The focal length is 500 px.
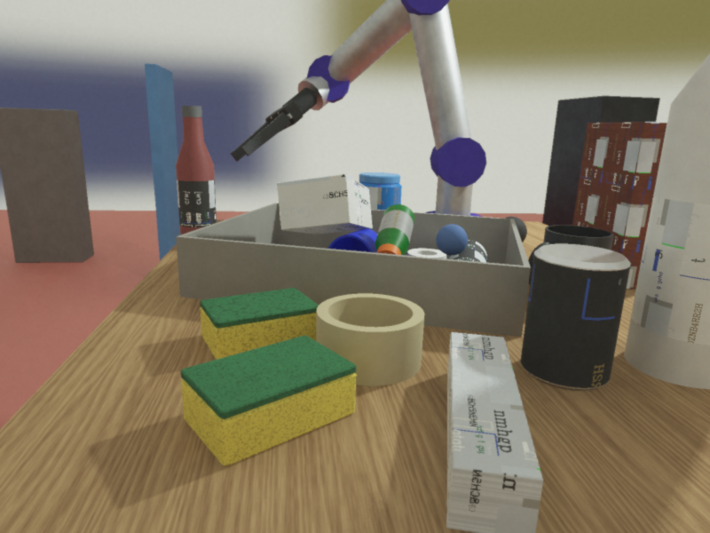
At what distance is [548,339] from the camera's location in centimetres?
41.3

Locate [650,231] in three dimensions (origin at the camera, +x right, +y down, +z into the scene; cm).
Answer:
(26.1, -3.1, 44.2)

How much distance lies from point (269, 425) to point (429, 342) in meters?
0.223

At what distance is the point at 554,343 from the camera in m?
0.410

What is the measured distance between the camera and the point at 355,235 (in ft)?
2.175

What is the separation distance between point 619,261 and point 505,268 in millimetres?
128

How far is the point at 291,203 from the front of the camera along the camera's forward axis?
0.636 metres

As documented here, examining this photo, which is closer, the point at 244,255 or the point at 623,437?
the point at 623,437

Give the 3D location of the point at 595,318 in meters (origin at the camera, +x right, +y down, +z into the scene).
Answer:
(0.189, 0.041, 0.395)

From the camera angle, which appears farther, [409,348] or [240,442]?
[409,348]

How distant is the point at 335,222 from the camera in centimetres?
62.4

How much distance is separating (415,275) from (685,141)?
0.264 meters

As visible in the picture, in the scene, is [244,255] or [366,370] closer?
[366,370]

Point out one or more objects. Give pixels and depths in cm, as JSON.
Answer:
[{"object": "bottle", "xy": [395, 230], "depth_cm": 63.7}, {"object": "box", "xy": [488, 441], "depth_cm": 27.9}, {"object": "sponge", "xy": [266, 396], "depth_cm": 31.8}]

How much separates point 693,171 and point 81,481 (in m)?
0.486

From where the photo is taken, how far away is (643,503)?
29.1cm

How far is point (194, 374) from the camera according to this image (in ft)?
1.124

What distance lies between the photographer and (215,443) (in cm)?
31.5
